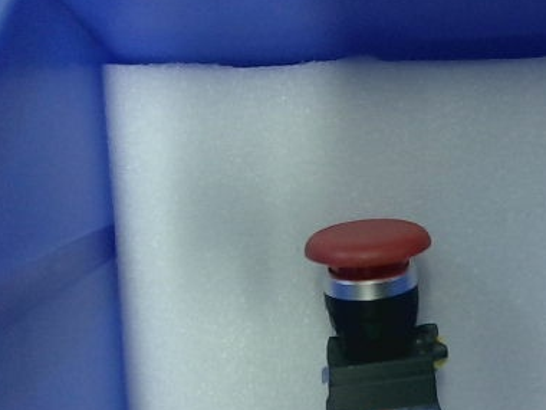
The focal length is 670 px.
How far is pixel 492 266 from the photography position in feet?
0.717

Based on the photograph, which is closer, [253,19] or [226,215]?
[253,19]

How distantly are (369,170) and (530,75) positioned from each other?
61mm

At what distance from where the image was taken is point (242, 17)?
19.8cm

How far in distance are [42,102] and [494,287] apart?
15.1 centimetres

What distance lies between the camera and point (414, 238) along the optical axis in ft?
0.629

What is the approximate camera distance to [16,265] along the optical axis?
0.553ft

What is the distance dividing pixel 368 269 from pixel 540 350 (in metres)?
0.076

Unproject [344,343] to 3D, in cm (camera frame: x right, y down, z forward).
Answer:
(2.2, 4.2, 20.3)

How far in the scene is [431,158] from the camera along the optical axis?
0.709ft

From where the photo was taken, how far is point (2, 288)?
0.533 ft

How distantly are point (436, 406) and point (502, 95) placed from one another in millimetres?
101

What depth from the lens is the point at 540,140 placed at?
0.694 feet

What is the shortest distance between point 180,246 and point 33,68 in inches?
2.96

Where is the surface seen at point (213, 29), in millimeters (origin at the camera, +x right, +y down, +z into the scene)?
(-18, -53, 204)

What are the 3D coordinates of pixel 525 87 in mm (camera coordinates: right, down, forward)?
(82, -38, 210)

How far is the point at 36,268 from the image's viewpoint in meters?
0.179

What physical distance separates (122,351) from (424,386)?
0.104 m

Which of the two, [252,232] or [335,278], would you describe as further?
[252,232]

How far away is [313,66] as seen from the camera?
0.217 meters

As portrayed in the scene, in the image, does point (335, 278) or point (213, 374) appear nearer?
point (335, 278)
